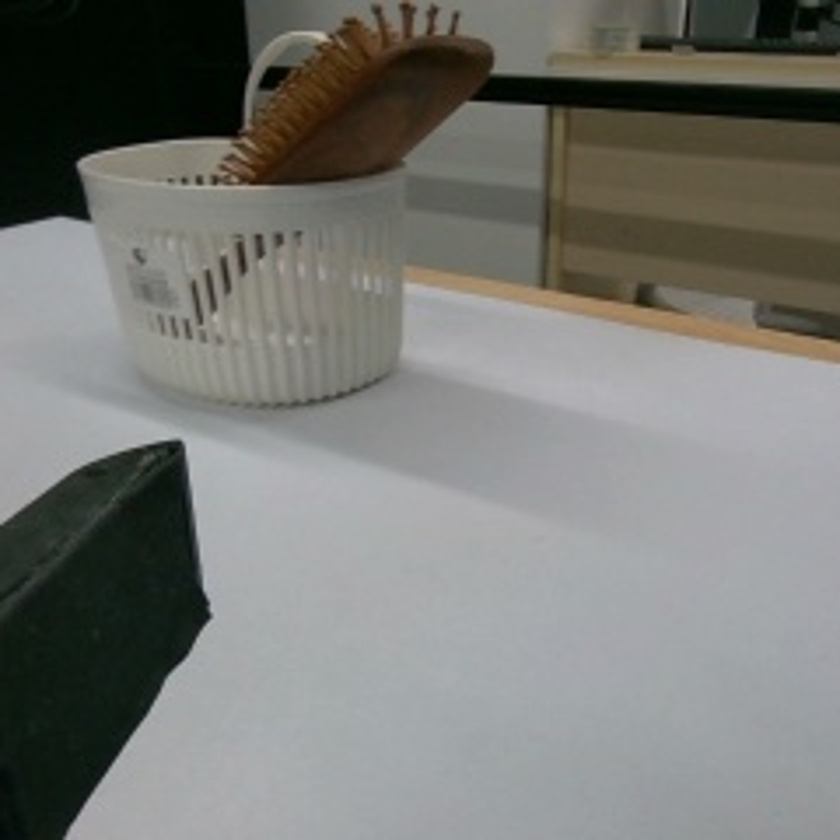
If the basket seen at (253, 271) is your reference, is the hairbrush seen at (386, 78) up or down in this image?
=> Up.
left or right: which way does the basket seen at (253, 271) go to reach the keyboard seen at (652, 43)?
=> Right.
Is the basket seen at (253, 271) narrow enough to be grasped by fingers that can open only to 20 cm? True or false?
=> True.
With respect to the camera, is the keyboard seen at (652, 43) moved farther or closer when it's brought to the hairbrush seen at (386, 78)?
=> Closer.
